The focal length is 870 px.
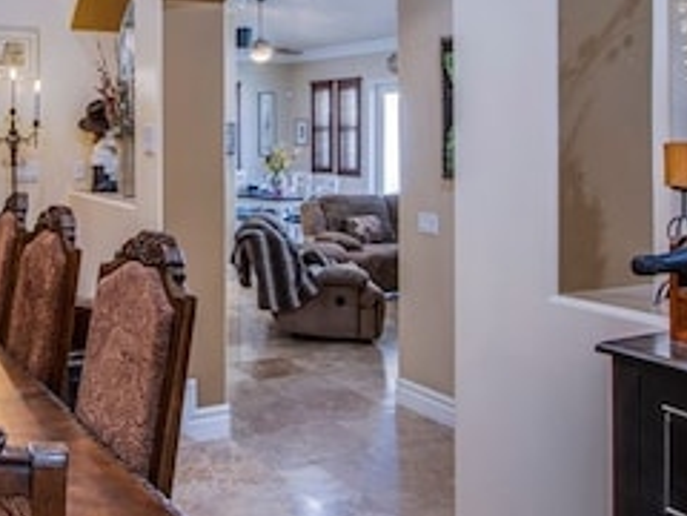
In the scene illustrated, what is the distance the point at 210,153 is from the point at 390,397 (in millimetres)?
1898

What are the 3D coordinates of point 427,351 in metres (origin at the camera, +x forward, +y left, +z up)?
(5.04, -0.42, -0.48)

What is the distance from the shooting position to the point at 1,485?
3.25ft

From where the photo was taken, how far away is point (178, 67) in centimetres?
422

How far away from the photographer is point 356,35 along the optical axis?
1239cm

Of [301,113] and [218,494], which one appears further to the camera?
[301,113]

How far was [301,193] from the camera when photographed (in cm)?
1322

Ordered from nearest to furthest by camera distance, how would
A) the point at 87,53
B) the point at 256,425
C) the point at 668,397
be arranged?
the point at 668,397
the point at 256,425
the point at 87,53

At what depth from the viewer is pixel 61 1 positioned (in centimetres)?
549

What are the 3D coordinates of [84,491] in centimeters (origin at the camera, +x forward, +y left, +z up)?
(175, 52, -46)

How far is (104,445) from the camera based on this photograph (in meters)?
2.06

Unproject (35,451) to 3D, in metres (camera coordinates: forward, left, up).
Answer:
(1.01, 0.36, -0.22)

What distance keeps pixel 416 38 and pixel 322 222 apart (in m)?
4.71

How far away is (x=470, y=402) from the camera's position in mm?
2641

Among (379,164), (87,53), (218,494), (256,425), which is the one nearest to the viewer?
(218,494)

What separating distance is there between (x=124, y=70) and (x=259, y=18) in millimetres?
6832

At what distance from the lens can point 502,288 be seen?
248 centimetres

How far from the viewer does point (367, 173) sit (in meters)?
12.9

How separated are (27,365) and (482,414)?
57.0 inches

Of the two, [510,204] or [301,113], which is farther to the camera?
[301,113]

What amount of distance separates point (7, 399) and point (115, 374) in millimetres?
347

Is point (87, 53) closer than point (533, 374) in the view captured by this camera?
No

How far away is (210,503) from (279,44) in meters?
10.6
